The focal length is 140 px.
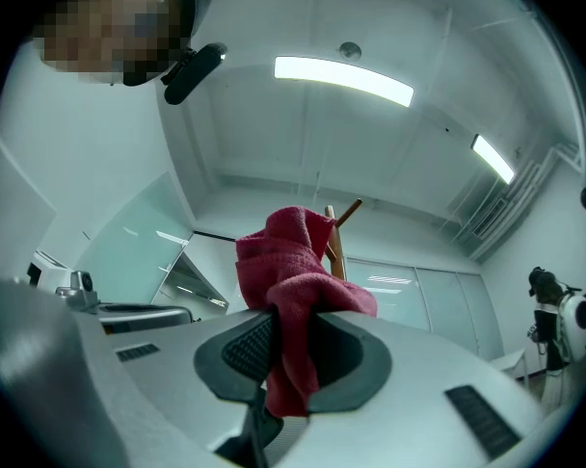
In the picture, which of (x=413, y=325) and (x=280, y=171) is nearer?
(x=413, y=325)

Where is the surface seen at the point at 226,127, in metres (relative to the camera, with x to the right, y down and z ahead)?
(-0.848, -1.347, 1.512)

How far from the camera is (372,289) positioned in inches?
51.96

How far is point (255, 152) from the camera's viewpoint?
1734 mm

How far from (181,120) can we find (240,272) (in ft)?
7.263

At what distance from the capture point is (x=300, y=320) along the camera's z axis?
8.6 cm

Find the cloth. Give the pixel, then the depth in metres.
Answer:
(294, 279), 0.093 metres

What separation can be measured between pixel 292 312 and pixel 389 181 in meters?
2.219

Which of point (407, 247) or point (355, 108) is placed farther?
point (407, 247)

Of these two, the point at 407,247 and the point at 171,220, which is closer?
the point at 171,220

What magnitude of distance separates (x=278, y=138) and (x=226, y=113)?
2.384 ft

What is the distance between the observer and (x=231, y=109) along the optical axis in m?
1.342

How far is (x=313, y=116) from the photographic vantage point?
52.48 inches

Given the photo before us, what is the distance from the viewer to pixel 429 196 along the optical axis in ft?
5.481

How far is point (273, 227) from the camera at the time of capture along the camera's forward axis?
115mm

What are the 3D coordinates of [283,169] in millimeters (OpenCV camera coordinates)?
(-123, -851, 1836)

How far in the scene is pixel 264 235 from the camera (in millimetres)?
117

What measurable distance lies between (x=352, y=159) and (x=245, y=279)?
194.4 cm
